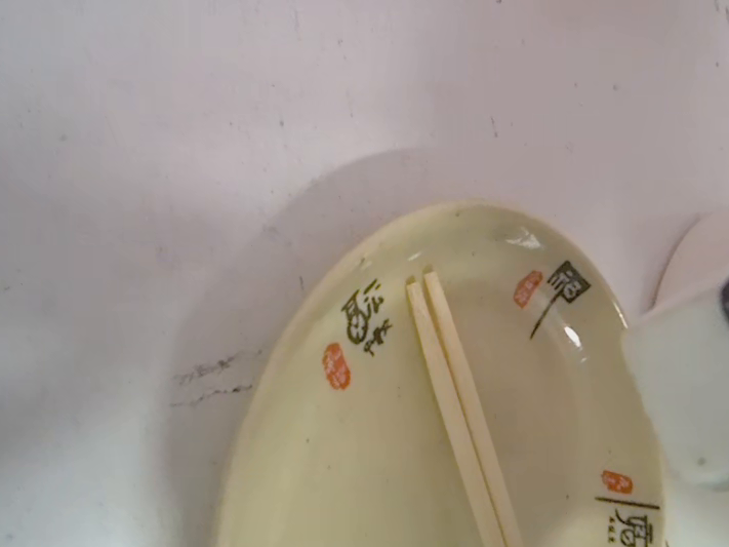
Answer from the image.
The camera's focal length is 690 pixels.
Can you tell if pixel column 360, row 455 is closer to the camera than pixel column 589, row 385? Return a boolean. True
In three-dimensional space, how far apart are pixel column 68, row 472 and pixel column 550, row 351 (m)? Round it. 0.14
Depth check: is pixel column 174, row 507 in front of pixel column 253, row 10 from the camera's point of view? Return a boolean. True
